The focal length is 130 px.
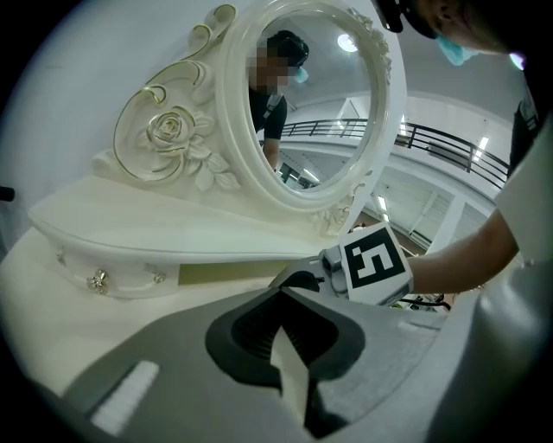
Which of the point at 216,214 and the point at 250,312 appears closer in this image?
the point at 250,312

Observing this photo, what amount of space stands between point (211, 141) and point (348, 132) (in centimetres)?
441.1

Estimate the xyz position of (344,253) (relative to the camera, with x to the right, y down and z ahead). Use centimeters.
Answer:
(7.4, 3.6, 13.6)

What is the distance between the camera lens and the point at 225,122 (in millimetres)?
154

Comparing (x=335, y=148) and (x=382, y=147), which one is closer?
(x=382, y=147)

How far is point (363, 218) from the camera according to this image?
13.508ft

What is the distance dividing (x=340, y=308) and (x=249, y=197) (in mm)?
228

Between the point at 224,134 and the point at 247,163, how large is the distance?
59 millimetres

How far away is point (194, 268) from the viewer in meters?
0.188

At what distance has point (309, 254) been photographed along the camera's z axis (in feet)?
0.840

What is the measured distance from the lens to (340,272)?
0.139 metres

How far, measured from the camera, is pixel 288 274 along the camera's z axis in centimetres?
19.1

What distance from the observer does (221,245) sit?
0.141m

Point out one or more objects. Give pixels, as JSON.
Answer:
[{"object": "oval mirror", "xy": [311, 104]}]

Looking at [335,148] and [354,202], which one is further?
[335,148]

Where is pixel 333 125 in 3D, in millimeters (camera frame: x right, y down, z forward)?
(1689, -3011, 3330)

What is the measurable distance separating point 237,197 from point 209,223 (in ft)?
0.266

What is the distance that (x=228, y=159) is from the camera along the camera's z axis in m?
0.192
